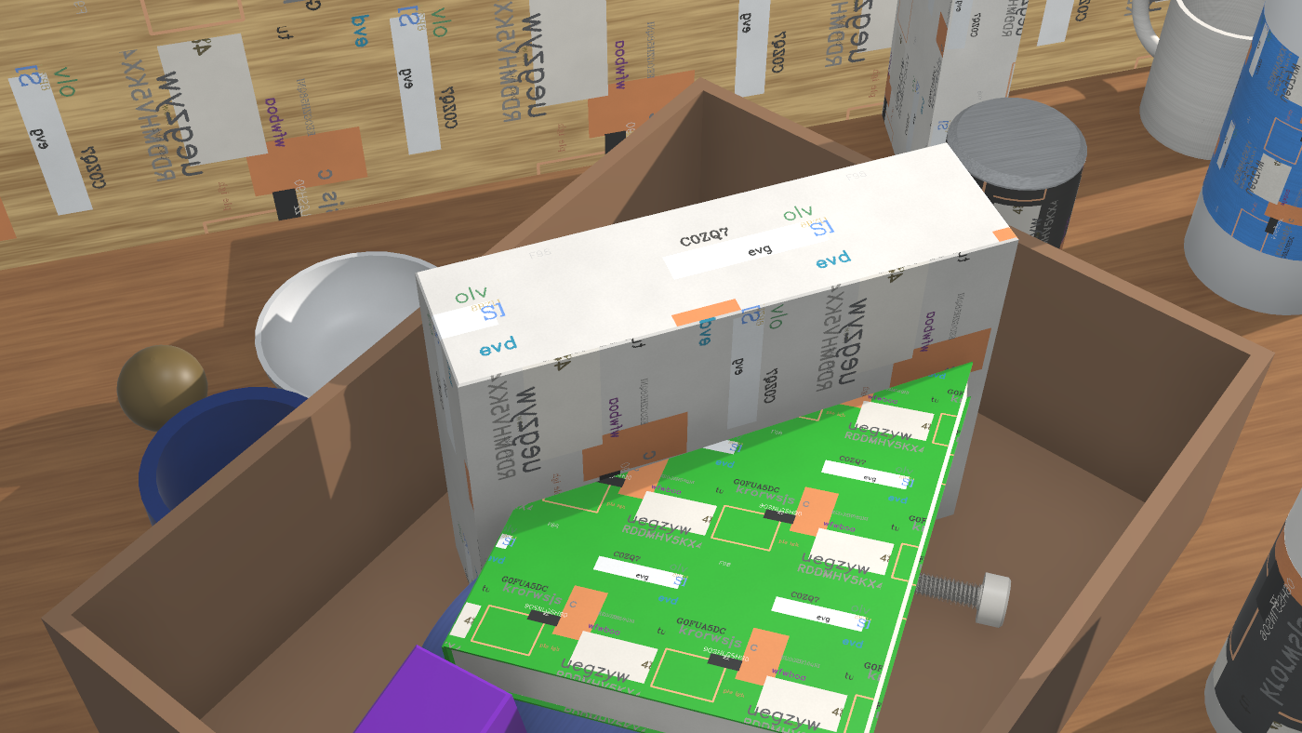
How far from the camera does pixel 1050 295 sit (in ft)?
2.370

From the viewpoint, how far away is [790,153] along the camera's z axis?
0.775m

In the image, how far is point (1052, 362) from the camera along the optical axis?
2.452ft

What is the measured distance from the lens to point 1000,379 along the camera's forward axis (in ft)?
2.550

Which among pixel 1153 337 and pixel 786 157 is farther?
pixel 786 157

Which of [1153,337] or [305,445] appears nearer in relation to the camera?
[305,445]

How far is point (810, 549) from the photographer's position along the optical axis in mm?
610

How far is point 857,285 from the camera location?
61.2 centimetres

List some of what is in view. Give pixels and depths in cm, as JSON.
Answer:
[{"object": "bolt", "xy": [982, 595], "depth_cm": 70.4}, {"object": "ball", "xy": [160, 385], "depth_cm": 76.7}]

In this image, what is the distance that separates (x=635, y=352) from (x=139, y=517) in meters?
0.300

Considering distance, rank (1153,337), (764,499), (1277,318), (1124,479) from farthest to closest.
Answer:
(1277,318), (1124,479), (1153,337), (764,499)

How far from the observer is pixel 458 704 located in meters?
0.567

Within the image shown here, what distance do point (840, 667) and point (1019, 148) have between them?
0.979 ft

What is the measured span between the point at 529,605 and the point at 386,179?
2.185 feet

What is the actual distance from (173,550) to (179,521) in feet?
0.041

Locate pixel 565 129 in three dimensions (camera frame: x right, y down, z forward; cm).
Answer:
(-6.5, -18.0, 121.9)

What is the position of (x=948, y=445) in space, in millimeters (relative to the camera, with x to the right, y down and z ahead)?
(119, 31, 642)

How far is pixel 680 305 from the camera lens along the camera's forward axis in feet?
1.971
